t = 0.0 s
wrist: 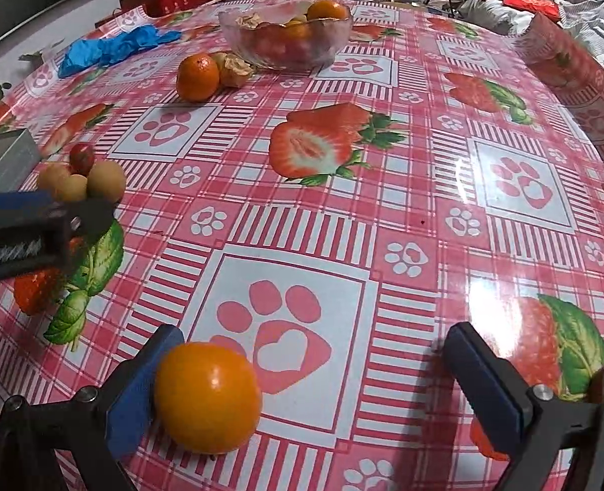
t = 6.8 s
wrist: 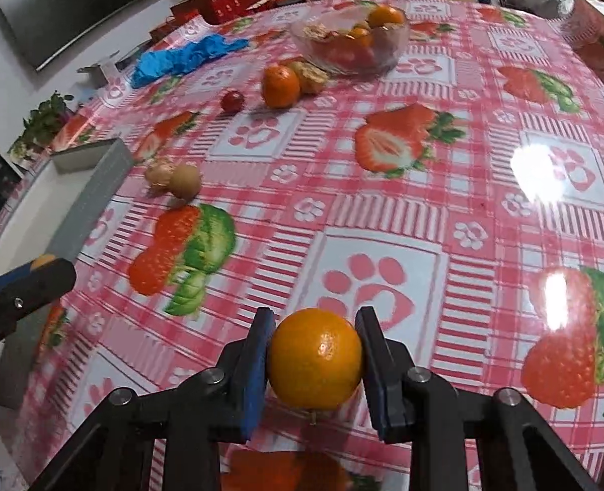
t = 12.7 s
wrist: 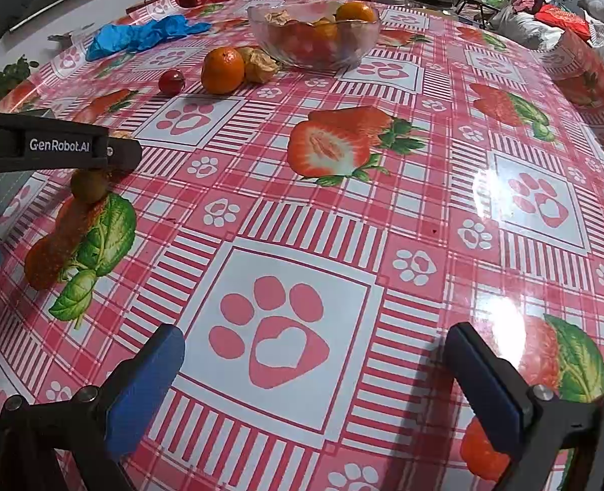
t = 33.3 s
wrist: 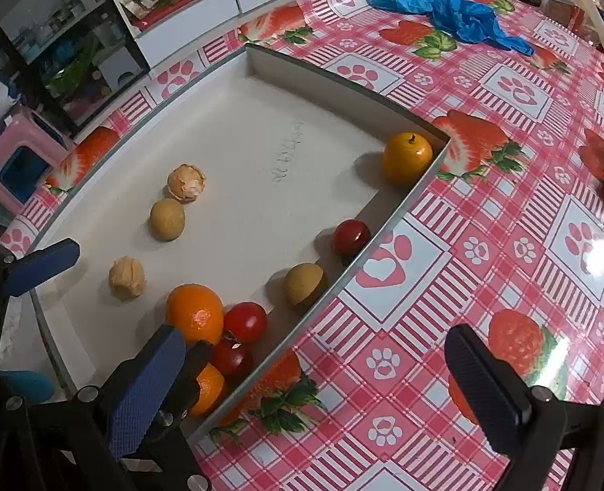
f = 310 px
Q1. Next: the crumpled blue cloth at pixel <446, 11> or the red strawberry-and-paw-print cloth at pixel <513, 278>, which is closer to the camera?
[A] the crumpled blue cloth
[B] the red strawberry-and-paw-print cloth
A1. B

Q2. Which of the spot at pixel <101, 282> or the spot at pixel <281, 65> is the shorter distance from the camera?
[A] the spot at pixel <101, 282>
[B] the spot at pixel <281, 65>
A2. A

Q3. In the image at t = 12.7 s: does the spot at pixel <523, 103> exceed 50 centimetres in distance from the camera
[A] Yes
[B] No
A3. B

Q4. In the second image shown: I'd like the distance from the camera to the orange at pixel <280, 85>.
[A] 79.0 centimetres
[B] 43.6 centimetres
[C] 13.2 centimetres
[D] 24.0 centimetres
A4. D

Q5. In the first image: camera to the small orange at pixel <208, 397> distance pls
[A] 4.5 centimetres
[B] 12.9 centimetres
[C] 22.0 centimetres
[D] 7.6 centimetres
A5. D

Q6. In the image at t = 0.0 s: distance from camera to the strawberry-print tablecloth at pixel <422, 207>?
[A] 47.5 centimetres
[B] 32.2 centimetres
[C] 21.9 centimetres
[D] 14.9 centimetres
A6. D

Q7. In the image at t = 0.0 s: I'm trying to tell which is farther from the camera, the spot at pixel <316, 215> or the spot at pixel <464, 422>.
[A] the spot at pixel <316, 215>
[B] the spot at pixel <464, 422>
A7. A

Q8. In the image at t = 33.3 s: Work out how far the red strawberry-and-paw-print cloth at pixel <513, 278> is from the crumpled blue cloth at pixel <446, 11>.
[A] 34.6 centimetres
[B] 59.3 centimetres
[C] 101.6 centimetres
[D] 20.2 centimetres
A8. A

